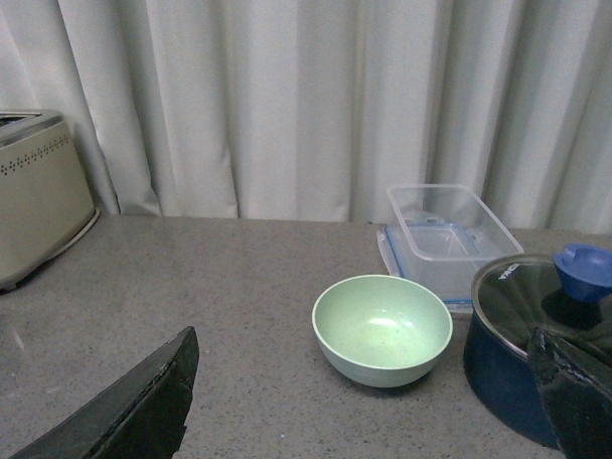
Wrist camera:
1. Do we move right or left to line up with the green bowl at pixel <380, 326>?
right
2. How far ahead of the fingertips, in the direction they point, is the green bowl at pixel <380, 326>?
10.6 in
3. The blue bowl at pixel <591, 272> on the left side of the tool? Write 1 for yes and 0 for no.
0
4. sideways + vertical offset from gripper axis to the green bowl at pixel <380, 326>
right: 2.2 in / down: 9.2 in
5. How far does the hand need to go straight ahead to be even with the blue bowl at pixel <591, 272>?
7.7 in
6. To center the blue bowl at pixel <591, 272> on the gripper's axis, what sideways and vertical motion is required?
right: 8.3 in / down: 4.4 in
